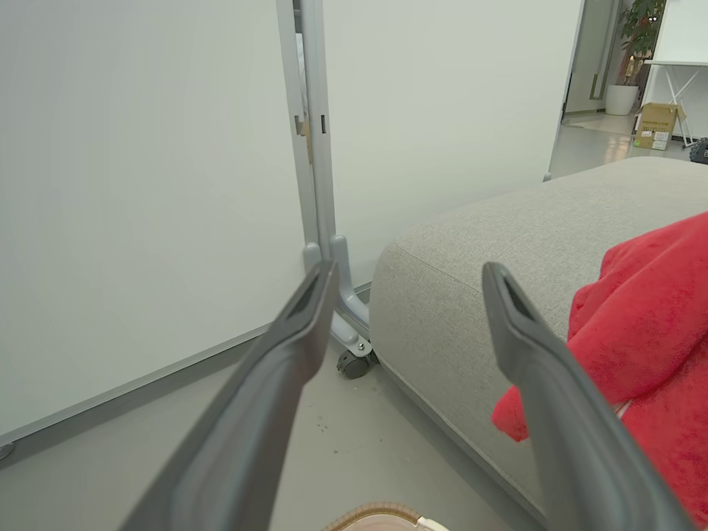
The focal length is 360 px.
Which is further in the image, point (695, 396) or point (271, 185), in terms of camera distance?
point (271, 185)

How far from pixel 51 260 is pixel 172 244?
158 mm

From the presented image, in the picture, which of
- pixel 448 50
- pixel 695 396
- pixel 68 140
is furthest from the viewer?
pixel 448 50

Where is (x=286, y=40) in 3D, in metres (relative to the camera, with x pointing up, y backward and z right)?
(0.387, -0.618, -0.115)

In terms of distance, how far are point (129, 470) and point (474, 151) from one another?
103.4 cm

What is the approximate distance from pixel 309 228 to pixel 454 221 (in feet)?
1.074

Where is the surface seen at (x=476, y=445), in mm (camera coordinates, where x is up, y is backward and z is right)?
(-248, -484, 168)

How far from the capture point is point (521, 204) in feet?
2.003

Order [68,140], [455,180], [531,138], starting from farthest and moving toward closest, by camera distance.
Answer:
[531,138]
[455,180]
[68,140]

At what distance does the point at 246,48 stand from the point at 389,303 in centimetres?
47.3

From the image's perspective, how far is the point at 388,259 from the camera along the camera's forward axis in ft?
1.933

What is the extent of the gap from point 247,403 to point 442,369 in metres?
0.466

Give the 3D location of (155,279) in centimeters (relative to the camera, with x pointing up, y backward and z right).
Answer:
(-2.4, -64.8, -33.1)

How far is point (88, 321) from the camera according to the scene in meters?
0.613

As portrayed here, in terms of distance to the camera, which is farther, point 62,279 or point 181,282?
point 181,282

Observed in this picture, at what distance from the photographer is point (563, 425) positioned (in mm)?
58

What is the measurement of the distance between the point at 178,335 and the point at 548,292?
0.638m

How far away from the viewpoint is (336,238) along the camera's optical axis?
0.819 m

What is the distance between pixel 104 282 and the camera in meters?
0.606

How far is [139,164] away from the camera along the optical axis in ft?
1.874

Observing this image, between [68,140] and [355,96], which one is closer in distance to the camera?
[68,140]

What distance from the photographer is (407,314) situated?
54.1cm

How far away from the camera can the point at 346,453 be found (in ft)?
2.033
